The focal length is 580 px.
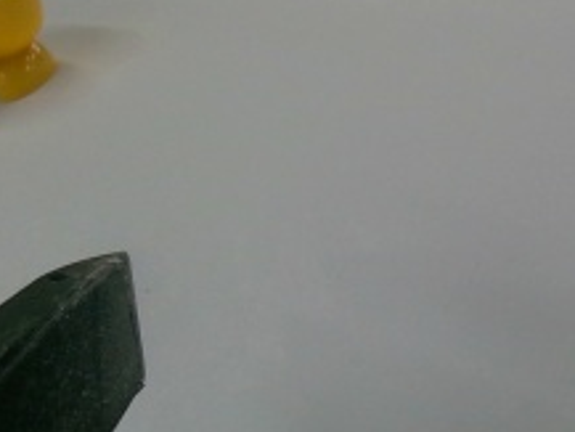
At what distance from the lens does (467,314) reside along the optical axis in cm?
15.3

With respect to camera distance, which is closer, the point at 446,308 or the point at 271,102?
the point at 446,308

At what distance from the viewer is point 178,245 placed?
0.699ft

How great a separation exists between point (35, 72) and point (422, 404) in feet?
1.059

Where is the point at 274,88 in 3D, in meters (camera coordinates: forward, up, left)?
(0.289, 0.062, 0.005)

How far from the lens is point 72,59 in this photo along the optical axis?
1.344 feet

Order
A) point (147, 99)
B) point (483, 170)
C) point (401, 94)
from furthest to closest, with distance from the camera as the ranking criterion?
point (147, 99), point (401, 94), point (483, 170)

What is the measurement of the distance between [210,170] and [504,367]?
14.9 centimetres

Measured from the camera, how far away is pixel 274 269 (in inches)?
7.39

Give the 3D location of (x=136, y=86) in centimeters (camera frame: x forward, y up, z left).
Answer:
(33.9, 7.2, 8.2)

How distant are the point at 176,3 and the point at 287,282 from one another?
32.5cm

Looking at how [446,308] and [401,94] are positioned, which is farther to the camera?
[401,94]

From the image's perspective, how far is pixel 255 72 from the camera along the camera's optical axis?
309 mm

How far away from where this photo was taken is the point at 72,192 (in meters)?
0.267

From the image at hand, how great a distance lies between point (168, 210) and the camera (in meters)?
0.232

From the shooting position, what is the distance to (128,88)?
1.115 feet

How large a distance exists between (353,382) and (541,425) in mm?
48

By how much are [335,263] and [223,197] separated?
64 mm

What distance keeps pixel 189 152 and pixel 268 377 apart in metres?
0.133

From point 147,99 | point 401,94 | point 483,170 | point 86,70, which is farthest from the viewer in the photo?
point 86,70

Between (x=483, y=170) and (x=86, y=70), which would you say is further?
(x=86, y=70)

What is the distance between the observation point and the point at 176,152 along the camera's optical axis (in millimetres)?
266

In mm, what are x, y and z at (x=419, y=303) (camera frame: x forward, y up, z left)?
(161, -25, -38)
